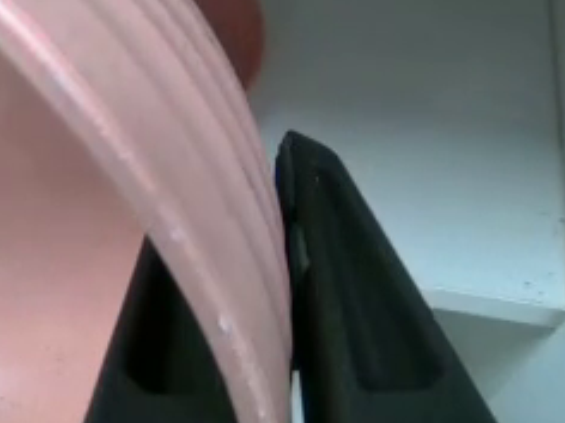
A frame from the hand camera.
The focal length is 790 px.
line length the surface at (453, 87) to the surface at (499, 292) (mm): 95
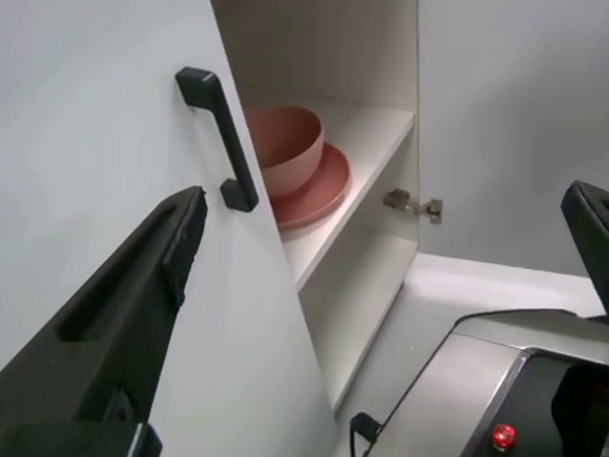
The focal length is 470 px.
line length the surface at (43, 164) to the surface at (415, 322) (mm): 756
